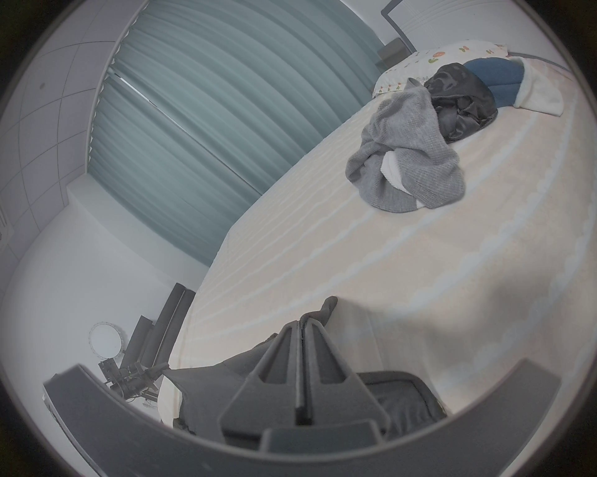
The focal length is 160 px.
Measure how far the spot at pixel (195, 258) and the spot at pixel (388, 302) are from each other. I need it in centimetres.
280
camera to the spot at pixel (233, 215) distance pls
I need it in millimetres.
1715
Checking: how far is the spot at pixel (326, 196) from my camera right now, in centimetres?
40
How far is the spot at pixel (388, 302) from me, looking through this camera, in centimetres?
15
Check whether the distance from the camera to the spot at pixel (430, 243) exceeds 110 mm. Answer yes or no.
Yes.
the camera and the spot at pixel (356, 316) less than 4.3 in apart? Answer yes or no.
No.
